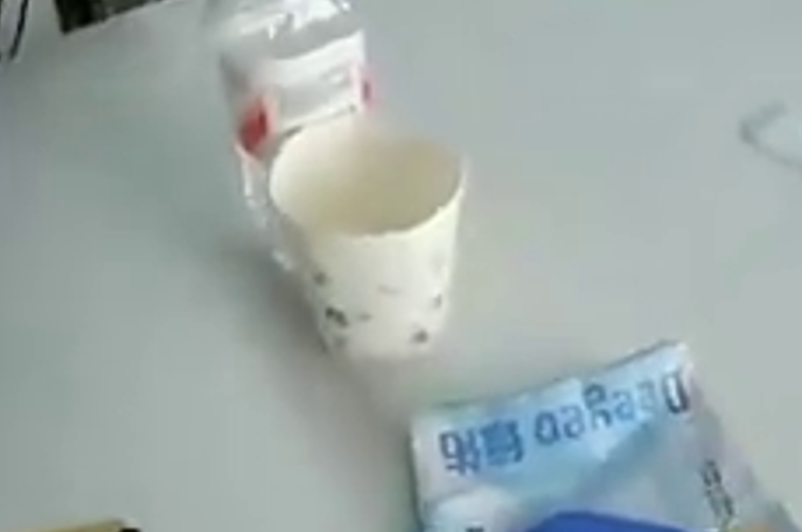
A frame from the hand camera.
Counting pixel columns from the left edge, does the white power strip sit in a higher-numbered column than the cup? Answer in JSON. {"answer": "yes"}
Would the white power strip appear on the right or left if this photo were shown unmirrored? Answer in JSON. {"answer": "right"}
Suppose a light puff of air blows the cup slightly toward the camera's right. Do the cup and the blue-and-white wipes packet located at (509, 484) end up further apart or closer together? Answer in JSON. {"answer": "closer together"}
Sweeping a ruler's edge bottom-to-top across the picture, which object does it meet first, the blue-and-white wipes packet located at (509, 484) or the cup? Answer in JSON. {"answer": "the blue-and-white wipes packet"}
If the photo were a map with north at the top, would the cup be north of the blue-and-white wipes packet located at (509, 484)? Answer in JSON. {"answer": "yes"}
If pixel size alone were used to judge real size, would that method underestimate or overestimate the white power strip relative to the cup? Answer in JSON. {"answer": "underestimate"}
